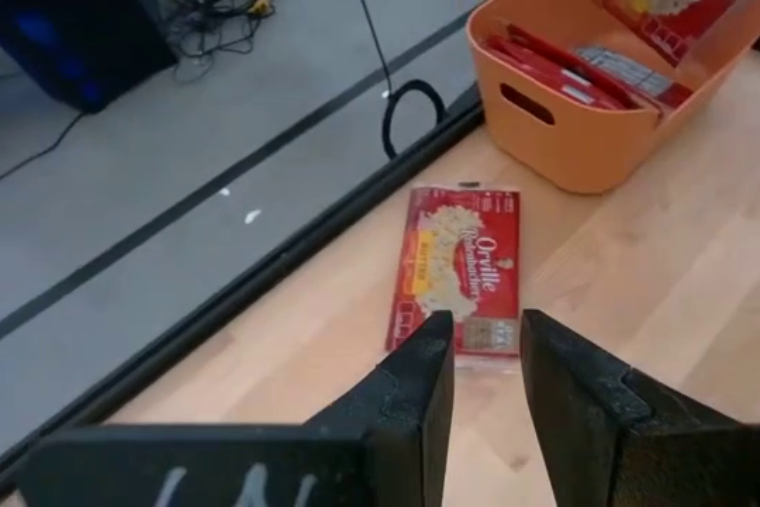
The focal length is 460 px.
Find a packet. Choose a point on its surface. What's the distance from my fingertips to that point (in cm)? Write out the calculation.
Where the fingertips would meet: pixel (490, 337), depth ≈ 11.0 cm
Packet: pixel (459, 265), depth ≈ 38.4 cm
Forward = object depth − fingertip depth = 38.4 − 11.0 = 27.4 cm
Right of the fingertips ≈ -0.1 cm
Down from the fingertips ≈ -1.3 cm
Straight-line distance = √(forward² + right² + down²) = √(27.4² + (-0.1)² + (-1.3)²) = 27.4 cm
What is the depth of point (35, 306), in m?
1.430
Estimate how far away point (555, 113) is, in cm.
35.5
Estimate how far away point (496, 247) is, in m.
0.392
